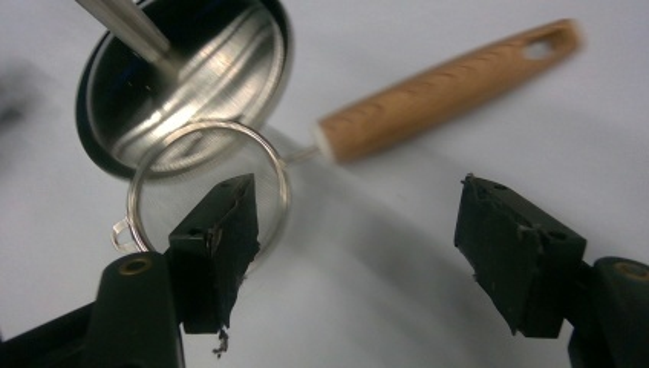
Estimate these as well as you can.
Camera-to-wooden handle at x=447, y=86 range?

Roughly 13.6 centimeters

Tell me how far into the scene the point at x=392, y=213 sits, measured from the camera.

Roughly 14.7 centimeters

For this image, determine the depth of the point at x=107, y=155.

Roughly 19.4 centimeters

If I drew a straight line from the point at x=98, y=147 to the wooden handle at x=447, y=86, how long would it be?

Roughly 19.6 centimeters

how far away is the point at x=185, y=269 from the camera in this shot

Roughly 6.9 centimeters

